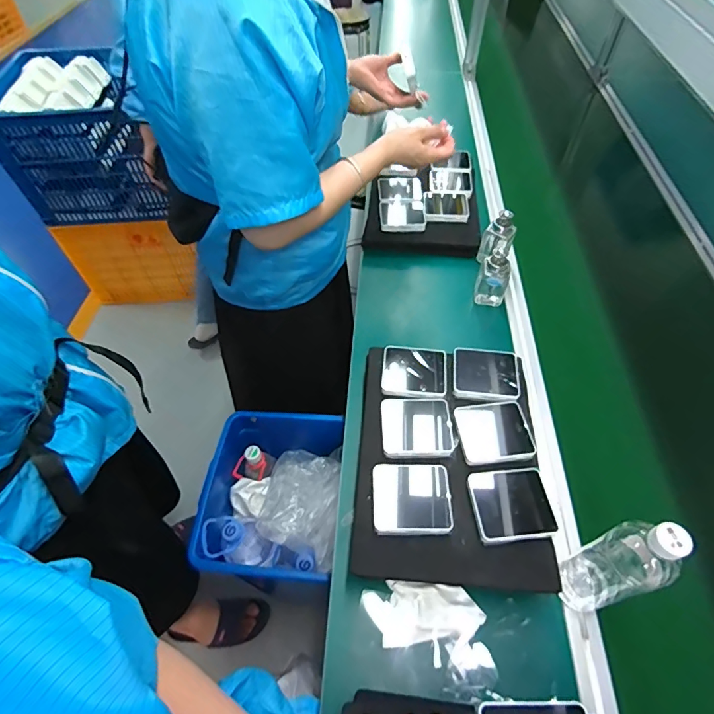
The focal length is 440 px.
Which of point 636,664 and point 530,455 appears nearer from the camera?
point 530,455

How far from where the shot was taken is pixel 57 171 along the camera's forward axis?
1.519 m

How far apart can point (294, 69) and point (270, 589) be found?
1.275m

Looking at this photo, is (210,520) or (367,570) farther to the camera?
(210,520)

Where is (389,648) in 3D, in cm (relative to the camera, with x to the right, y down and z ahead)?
(4.0, 35.7, 53.7)

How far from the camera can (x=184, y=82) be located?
50.1 centimetres

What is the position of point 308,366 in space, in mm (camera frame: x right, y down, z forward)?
(-131, 26, 1178)

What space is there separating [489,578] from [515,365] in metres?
0.316

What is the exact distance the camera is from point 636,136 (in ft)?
4.532

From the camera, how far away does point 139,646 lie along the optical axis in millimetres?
269

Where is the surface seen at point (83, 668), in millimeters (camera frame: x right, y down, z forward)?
(-117, 134, 188)

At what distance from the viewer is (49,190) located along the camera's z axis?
1.569 m

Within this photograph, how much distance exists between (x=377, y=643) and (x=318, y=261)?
0.601 m

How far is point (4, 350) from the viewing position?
406 mm

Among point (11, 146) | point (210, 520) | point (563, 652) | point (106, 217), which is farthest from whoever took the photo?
point (106, 217)

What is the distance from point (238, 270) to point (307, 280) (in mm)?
137

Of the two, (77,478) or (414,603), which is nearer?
(77,478)

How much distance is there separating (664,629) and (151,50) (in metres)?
1.101

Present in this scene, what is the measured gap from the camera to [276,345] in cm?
115.1

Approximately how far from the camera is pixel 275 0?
47.3 cm

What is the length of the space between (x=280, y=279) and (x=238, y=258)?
0.277 ft

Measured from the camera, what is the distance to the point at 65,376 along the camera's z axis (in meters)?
0.517

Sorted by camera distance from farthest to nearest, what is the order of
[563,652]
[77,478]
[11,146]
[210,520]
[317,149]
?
[11,146] > [210,520] > [317,149] > [563,652] > [77,478]
